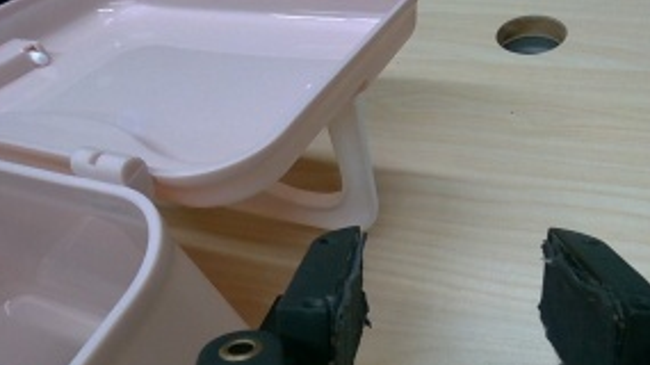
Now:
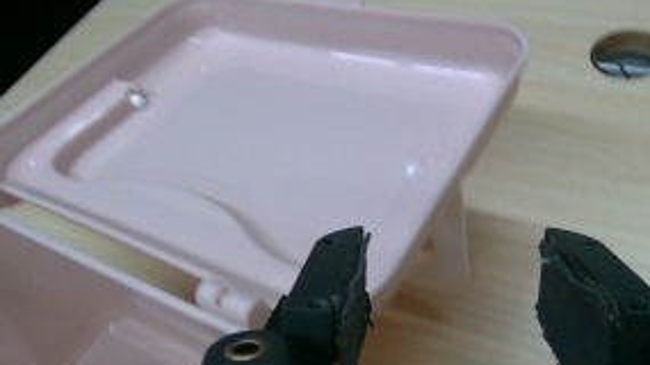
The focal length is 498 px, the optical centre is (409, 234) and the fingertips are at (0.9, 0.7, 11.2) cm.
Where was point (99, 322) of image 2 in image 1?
out of view
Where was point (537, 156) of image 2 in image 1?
[449, 119]
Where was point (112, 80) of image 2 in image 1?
[12, 39]
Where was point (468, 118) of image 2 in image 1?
[357, 38]
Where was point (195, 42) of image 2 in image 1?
[106, 12]
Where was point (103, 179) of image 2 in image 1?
out of view
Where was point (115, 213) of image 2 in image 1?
[2, 139]
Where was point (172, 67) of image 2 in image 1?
[80, 32]
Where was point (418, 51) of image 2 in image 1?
[323, 3]
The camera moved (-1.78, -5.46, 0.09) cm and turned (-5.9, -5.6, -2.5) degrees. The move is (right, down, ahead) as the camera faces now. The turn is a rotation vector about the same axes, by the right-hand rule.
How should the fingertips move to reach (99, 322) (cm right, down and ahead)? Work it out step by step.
Same point in image 1: out of view, so can't triangulate
Estimated depth ≈ 29.1 cm
Right of the camera ≈ -18.3 cm
Down from the camera ≈ 5.2 cm
From the fingertips = (right, down, depth) - fingertips = (-18.3, 5.2, 29.1) - (0.9, 0.7, 11.2) = (-19.2, 4.5, 17.9) cm
If I closed now, would that point be between the fingertips? no
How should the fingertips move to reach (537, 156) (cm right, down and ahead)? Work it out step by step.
Same point in image 1: (449, 119)
Lens distortion: small
With the camera's turn undone = (449, 119) rotated by (5.9, 5.6, 2.5) degrees = (507, 65)
Parallax in y = 65 - 156 = -91 px
Pixels from centre = 65 - 234 = -169 px
Depth = (focal length × move down - pixels from centre × move ahead) / parallax = (498 × (-5.46) - (-169) × 0.09) / (-91) = (-2719.08 - (-15.21)) / (-91) = -2703.87 / (-91) = 29.7 cm
Right of the camera = (x - centre x) × depth / focal length = (537 - 409) × 29.7 / 498 = 7.6 cm
Down from the camera = (y - centre y) × depth / focal length = (156 - 234) × 29.7 / 498 = -4.7 cm
From the fingertips = (right, down, depth) - fingertips = (7.6, -4.7, 29.7) - (0.9, 0.7, 11.2) = (6.7, -5.4, 18.5) cm
If I closed now, would that point be between the fingertips? no
